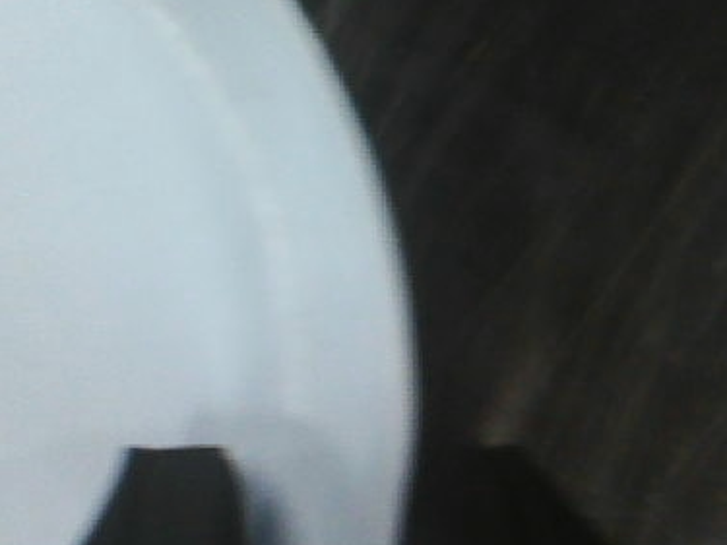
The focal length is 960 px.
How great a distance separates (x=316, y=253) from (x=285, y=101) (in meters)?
0.019

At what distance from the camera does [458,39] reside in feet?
0.431

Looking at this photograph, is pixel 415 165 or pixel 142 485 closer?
pixel 142 485

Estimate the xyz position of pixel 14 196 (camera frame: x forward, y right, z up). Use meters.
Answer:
(0.119, -0.044, 0.010)

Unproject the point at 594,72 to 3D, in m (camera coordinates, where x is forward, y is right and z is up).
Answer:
(0.132, 0.031, 0.027)

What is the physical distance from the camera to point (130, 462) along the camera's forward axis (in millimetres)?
105

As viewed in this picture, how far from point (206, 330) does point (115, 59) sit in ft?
0.116

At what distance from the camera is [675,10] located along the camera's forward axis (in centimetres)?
13.3

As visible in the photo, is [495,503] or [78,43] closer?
[495,503]

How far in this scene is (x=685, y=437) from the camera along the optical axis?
0.132 metres

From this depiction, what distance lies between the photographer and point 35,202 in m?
0.119

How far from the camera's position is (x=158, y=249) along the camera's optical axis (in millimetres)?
119

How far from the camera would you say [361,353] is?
11.7cm

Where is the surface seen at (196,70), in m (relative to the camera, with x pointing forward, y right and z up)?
(0.117, -0.020, 0.025)

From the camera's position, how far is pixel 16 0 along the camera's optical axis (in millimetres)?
117

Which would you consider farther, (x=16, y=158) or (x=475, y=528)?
(x=16, y=158)

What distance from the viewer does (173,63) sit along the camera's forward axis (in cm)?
11.7

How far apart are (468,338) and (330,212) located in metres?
0.027

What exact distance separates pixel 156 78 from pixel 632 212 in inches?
2.57

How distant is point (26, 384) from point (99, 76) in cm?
4.0

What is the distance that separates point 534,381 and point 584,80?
41mm
